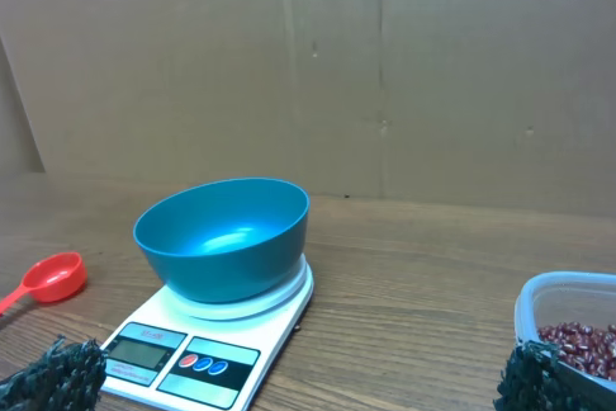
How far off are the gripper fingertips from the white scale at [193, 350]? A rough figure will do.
My estimate: 28 centimeters.

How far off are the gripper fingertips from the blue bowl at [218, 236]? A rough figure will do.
My estimate: 39 centimeters.

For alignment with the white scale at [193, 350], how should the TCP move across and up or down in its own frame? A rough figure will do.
Shift 10 centimeters to the left and 18 centimeters down.

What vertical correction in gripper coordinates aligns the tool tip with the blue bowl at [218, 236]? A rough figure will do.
For the arm to point straight at the blue bowl at [218, 236], its up/down shift in the gripper's frame is 15 centimeters down.

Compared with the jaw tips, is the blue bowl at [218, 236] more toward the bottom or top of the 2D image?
The blue bowl at [218, 236] is nearer the top of the 2D image than the jaw tips.

